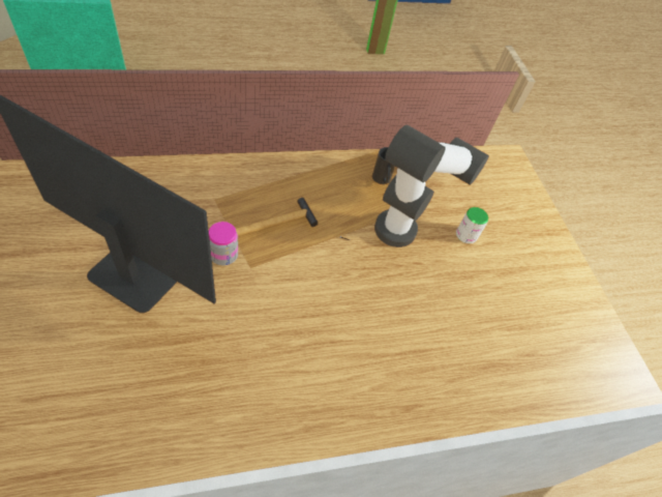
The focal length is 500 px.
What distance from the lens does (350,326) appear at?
1.420 m

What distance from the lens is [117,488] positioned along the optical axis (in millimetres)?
1106

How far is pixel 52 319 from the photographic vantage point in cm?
131.6

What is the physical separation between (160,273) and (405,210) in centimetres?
73.8

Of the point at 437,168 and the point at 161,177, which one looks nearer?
the point at 437,168

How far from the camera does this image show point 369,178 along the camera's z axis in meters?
1.779

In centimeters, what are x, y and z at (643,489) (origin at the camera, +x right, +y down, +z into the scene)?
(126.0, 96.9, 200.1)

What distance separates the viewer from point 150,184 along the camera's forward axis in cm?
100.4

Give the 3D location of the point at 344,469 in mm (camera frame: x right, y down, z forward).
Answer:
(27, 420, 944)

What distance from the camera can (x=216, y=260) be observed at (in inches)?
57.50

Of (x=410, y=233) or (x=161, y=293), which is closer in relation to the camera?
(x=161, y=293)

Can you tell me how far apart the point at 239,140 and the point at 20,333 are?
1.071m

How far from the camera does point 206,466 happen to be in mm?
1156

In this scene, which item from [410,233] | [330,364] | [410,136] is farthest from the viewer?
[410,233]

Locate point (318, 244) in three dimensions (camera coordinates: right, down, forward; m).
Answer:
(-0.041, -0.011, 1.576)

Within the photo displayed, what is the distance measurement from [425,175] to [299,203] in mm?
515

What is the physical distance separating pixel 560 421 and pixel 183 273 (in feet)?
2.995

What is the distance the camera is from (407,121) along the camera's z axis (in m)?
2.092

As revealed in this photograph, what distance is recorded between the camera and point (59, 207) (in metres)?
1.353

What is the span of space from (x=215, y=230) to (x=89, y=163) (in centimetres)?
41.3

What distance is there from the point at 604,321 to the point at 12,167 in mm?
1939

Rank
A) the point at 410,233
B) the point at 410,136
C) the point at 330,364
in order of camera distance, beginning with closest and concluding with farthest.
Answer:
the point at 410,136
the point at 330,364
the point at 410,233

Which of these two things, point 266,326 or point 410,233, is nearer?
point 266,326
